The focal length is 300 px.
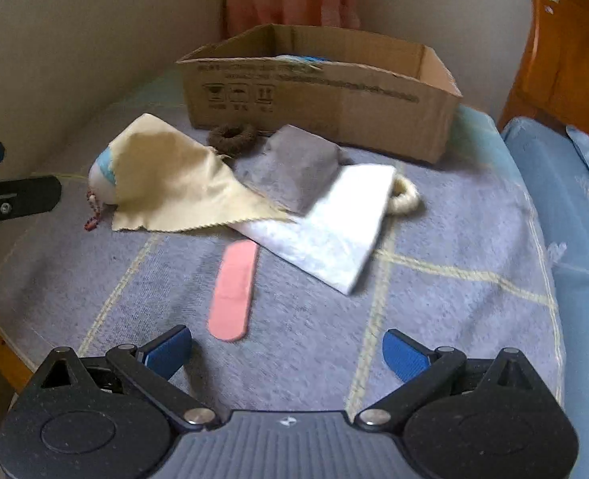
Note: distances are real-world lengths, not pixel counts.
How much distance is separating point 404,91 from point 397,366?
19.9 centimetres

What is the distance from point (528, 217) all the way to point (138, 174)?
1.106ft

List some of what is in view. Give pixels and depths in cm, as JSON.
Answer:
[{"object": "white cloth", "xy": [338, 231], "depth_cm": 18.9}, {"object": "yellow cloth", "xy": [170, 183], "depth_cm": 20.7}, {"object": "pink strip", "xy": [234, 291], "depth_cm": 16.3}, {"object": "grey blanket", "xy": [438, 307], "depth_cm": 16.0}, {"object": "grey pouch", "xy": [298, 167], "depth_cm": 20.8}]

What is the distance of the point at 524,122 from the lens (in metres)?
0.698

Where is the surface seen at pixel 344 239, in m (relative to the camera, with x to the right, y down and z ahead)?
(0.031, 0.000, 0.183)

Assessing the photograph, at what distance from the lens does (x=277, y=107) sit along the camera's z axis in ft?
0.809

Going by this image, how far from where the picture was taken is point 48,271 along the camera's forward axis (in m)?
0.167

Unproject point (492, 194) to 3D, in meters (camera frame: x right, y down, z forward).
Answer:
(0.183, -0.045, 0.230)

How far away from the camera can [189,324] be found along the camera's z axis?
15.0 cm

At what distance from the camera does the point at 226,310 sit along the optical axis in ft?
0.508

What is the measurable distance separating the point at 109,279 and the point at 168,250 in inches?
1.80

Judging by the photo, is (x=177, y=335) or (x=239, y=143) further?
(x=239, y=143)

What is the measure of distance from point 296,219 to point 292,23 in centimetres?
65.9

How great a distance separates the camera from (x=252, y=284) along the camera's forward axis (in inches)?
6.59

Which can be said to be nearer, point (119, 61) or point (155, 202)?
point (155, 202)

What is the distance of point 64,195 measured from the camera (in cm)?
22.1

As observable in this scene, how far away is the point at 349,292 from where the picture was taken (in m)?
0.168

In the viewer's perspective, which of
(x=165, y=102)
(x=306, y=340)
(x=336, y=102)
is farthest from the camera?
(x=165, y=102)
